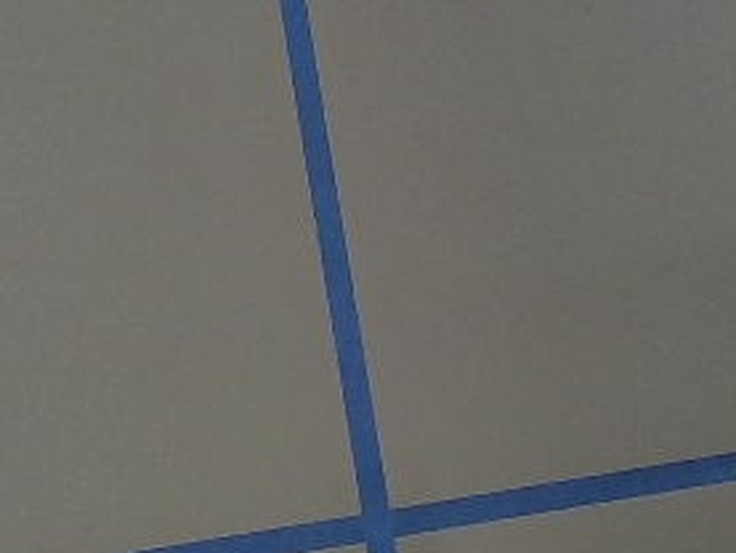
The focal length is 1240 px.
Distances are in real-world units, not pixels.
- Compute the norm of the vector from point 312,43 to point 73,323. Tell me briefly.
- Around 0.136m.
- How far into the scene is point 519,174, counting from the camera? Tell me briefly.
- Point 519,174 sits about 0.457m away.
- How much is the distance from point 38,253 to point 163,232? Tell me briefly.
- I'd say 0.046m.
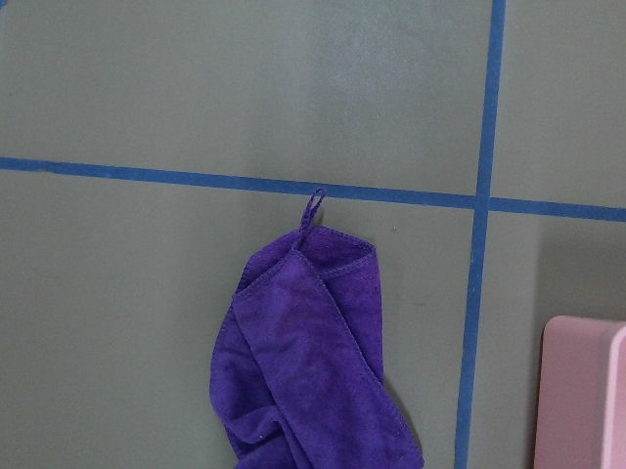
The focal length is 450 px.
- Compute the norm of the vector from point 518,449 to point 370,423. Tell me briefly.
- Around 0.110m.
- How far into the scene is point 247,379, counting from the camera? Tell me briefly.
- Point 247,379 sits about 0.335m away.
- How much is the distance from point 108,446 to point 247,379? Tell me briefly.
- I'd say 0.123m.
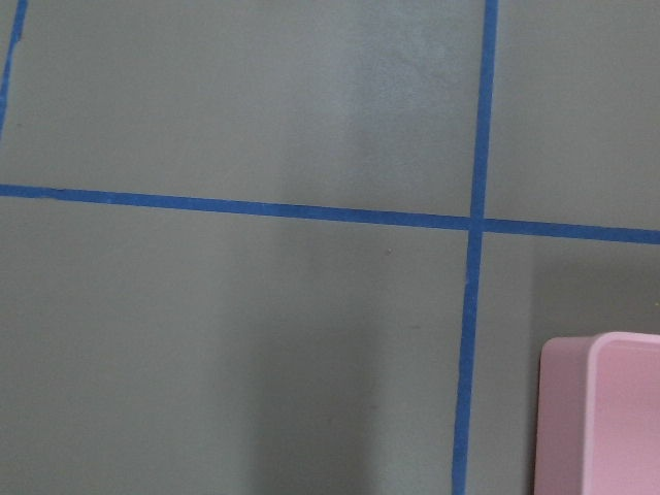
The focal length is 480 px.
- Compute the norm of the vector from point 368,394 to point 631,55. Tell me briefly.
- Around 0.318m.
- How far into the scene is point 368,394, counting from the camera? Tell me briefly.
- Point 368,394 sits about 0.343m away.
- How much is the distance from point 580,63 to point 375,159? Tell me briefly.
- I'd say 0.169m.
